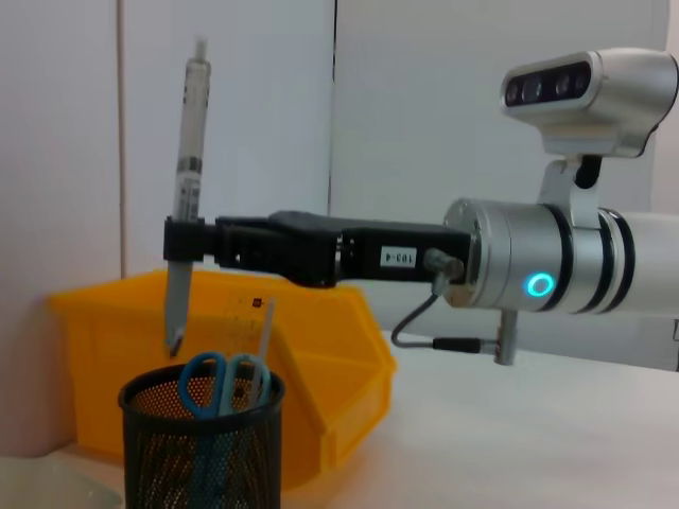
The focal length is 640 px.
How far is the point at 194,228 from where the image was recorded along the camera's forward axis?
1.042 ft

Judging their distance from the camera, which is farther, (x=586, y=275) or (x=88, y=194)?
(x=88, y=194)

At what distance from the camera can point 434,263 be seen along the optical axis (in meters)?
0.315

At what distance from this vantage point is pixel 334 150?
2.892 feet

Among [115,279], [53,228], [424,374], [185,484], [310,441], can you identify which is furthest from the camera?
[424,374]

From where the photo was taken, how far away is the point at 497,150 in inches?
31.95

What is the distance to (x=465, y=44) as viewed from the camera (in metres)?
0.797

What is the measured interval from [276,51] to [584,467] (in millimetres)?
512

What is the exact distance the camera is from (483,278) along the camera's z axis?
0.323 metres

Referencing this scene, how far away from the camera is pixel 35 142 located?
1.460 feet

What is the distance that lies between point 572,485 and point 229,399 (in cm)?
26.1

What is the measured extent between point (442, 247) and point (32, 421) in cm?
33.4

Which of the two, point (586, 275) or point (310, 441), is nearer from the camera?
point (586, 275)

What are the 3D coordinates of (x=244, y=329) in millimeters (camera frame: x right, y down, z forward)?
(-54, 45, 400)

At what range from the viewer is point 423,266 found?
1.046 feet

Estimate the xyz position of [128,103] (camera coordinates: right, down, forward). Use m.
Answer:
(-0.162, -0.123, 0.520)

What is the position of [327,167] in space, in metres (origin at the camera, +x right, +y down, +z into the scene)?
(-0.006, -0.124, 0.883)

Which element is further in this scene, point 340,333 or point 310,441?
point 340,333

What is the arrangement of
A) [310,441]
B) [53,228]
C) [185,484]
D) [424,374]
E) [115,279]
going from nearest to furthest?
[185,484], [310,441], [53,228], [115,279], [424,374]

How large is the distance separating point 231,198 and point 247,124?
0.081m

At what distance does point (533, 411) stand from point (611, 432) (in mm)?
67

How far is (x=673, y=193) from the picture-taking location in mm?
1723

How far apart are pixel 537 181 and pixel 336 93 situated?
28.3 cm
